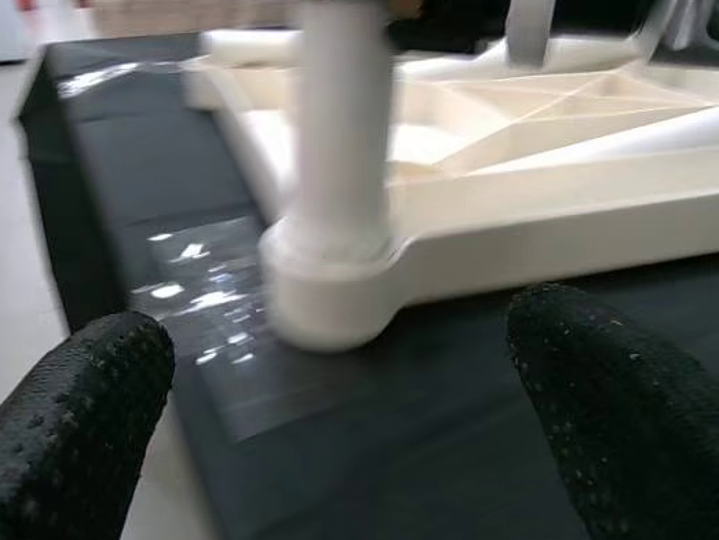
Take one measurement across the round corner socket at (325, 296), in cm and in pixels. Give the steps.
True size ≈ 5.6 cm
Opposite edges: (264, 280), (394, 314)
Size in the image = √((394 − 264)² + (314 − 280)²) = 134 px
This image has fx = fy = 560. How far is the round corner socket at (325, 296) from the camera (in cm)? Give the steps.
Depth = focal length × true size ÷ size in the image = 560 × 5.6 ÷ 134 = 23.4 cm
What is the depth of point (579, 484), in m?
0.080
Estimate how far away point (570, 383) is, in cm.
8.3
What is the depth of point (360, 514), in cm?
16.4
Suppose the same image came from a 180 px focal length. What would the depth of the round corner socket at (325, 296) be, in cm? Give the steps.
Depth = focal length × true size ÷ size in the image = 180 × 5.6 ÷ 134 = 7.5 cm
